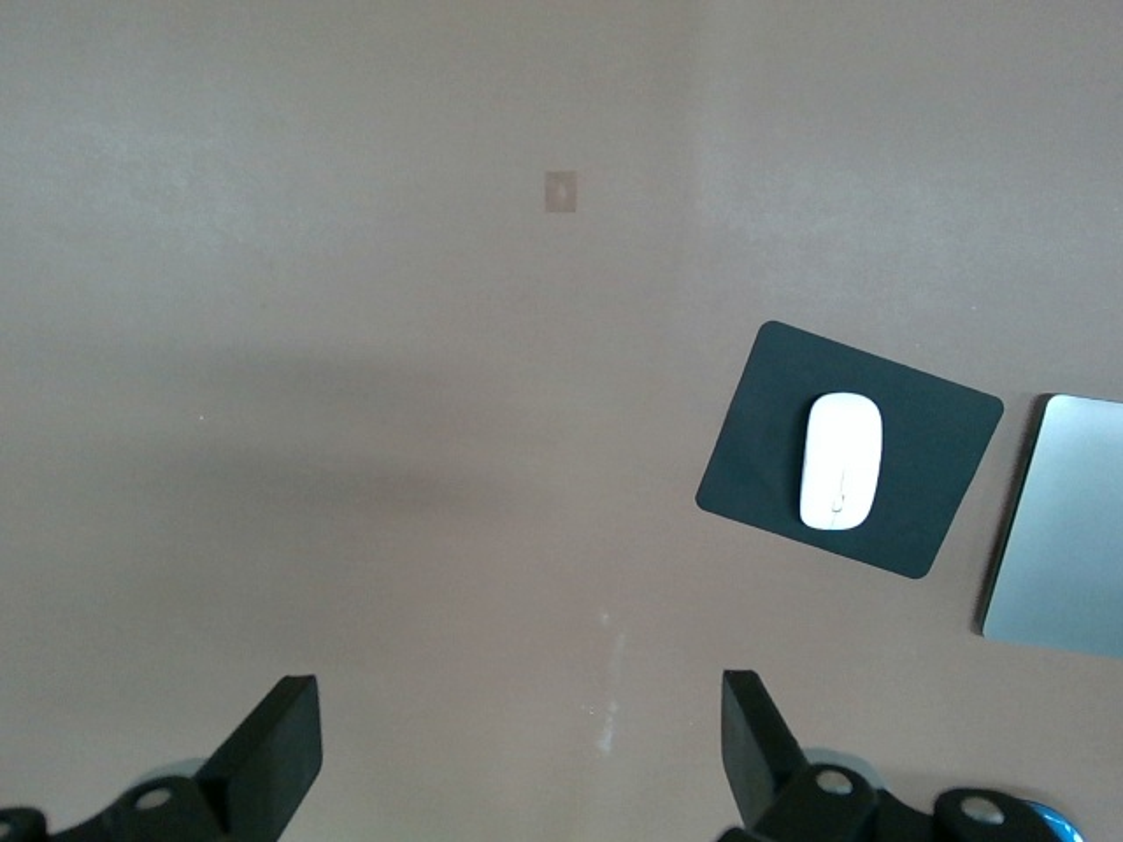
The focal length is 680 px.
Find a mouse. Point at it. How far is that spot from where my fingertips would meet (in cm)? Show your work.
Where the fingertips would meet: pixel (524, 685), depth ≈ 16.4 cm
Mouse: pixel (844, 421), depth ≈ 52.1 cm
Ahead = object depth − fingertip depth = 52.1 − 16.4 = 35.7 cm
Right of the fingertips ≈ 22.4 cm
Down from the fingertips ≈ -6.7 cm
Distance = √(ahead² + right² + down²) = √(35.7² + 22.4² + (-6.7)²) = 42.7 cm
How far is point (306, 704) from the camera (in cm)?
14.3
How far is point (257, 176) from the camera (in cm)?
52.3
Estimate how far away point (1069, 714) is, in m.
0.58
